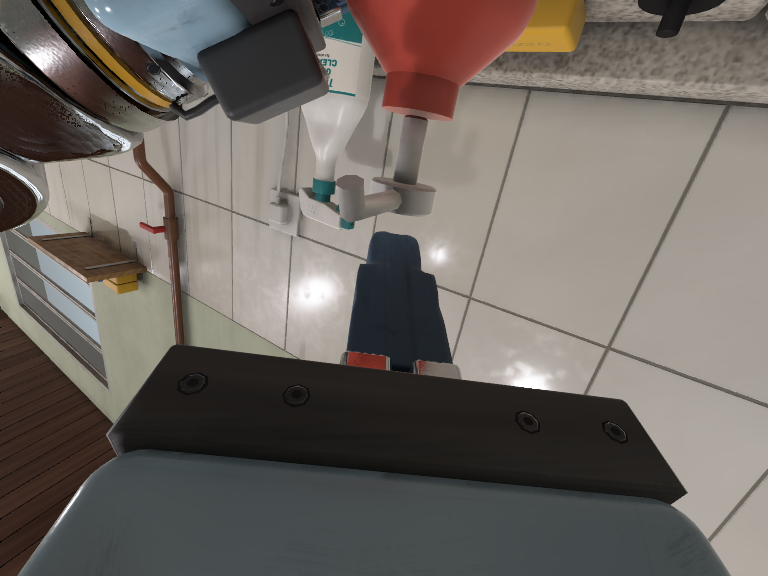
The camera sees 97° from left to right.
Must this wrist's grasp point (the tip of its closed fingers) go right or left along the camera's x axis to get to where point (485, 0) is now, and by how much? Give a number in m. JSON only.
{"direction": "right", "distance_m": 0.026}

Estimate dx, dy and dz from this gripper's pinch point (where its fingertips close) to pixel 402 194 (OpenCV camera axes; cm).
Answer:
(0.4, -2.4, -2.3)

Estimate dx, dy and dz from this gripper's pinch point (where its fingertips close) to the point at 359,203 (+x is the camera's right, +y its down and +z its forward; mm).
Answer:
(-10, -11, -59)

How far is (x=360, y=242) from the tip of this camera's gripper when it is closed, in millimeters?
489

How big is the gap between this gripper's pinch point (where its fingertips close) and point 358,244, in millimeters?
492

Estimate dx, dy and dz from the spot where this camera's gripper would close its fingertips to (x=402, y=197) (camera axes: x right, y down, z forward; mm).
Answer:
(4, -22, -23)

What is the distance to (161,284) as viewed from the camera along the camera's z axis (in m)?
1.080

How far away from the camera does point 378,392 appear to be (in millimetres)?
64

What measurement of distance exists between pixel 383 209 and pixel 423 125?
4.2 cm

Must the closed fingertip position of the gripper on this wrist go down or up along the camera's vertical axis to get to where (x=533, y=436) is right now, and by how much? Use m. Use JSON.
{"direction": "down", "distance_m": 0.039}

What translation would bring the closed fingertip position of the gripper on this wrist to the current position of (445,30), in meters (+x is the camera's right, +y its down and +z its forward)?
(0.016, -0.065, -0.051)

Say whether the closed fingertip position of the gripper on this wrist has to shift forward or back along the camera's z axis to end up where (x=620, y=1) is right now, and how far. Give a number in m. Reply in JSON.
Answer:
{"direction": "forward", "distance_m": 0.143}

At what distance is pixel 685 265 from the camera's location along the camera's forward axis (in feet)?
1.306

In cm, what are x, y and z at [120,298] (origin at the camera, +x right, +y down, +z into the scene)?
(-99.5, 4.0, 127.5)

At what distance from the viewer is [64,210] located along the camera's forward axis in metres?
1.346

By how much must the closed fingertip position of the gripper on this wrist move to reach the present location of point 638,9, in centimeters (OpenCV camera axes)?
(22.6, -23.8, 15.1)

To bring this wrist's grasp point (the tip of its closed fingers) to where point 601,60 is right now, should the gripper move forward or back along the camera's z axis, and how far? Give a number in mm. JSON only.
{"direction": "forward", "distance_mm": 199}

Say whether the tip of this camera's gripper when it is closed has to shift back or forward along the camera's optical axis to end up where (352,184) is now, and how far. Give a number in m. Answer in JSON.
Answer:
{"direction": "back", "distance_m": 0.062}

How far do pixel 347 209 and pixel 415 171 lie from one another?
0.053m
